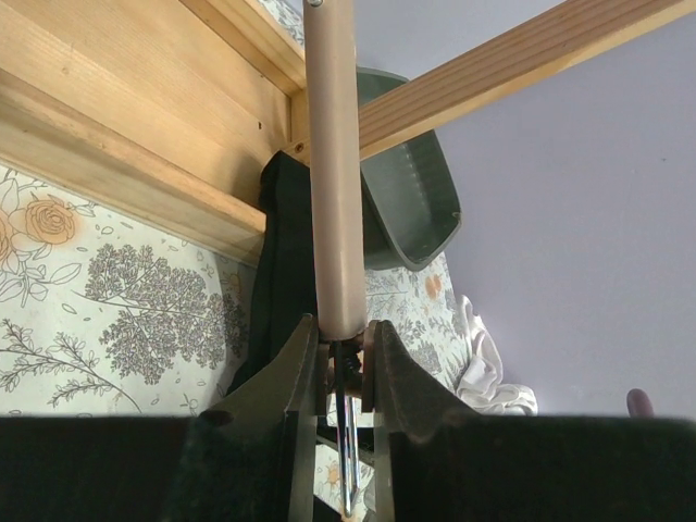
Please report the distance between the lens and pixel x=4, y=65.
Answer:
about 26.2 centimeters
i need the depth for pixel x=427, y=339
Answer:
about 67.8 centimeters
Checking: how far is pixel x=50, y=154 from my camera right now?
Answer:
about 24.7 centimeters
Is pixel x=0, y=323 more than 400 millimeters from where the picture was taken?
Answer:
no
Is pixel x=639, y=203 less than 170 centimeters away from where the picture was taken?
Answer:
yes
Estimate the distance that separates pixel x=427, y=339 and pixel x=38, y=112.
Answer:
about 55.8 centimeters
